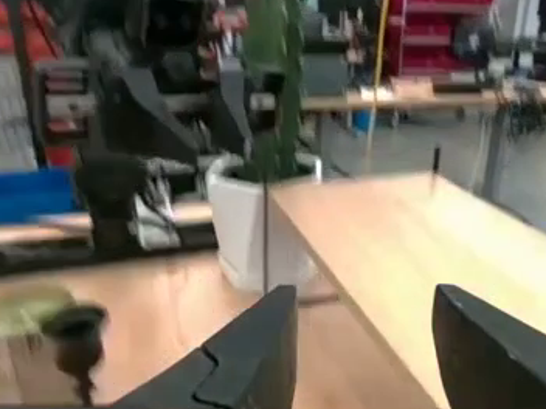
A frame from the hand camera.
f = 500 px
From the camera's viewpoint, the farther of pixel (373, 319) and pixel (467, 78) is pixel (467, 78).
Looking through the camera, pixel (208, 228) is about seventy-three centimetres away.
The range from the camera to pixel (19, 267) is sixty-four centimetres.
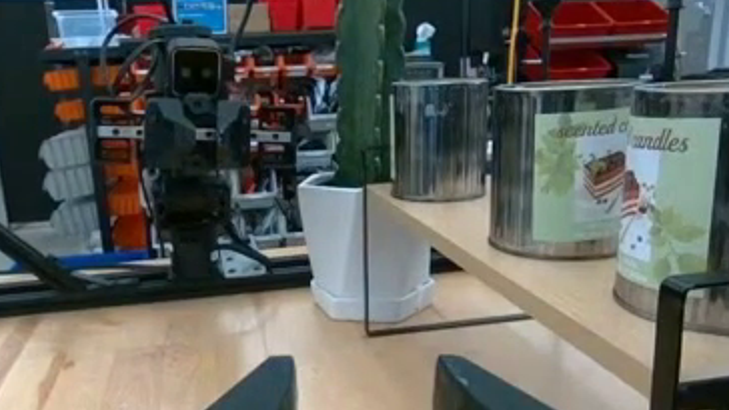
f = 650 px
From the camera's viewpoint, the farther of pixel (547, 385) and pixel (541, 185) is pixel (547, 385).
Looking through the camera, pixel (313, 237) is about sixty-six centimetres away.
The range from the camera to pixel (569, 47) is five hundred two centimetres.
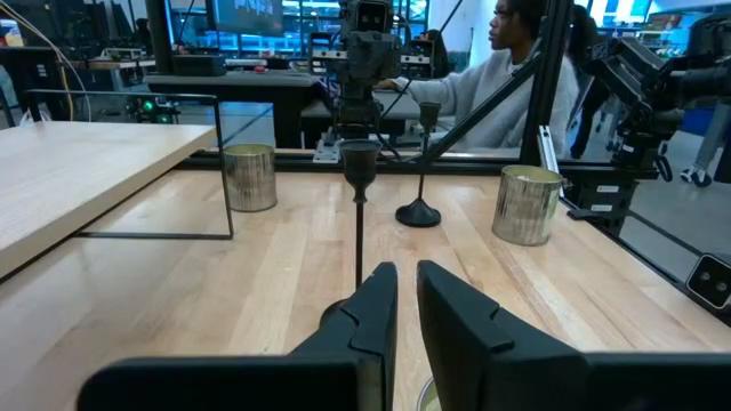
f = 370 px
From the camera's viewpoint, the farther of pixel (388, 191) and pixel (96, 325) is pixel (388, 191).
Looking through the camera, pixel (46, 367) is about twenty-nine centimetres away.
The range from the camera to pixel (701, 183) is two hundred ninety-eight centimetres.
